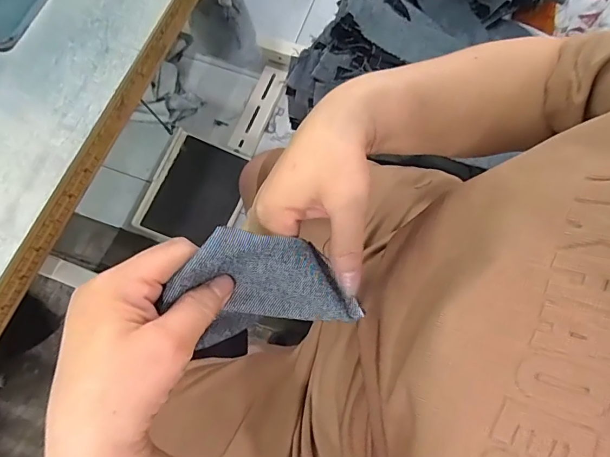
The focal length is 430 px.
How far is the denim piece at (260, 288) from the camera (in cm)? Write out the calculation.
Edges: (156, 305), (332, 272)
True size ≈ 10.5 cm
Size in pixels = √((332 - 156)² + (305 - 272)²) = 179 px
Depth = focal length · true size / size in pixels = 430 · 10.5 / 179 = 25.2 cm
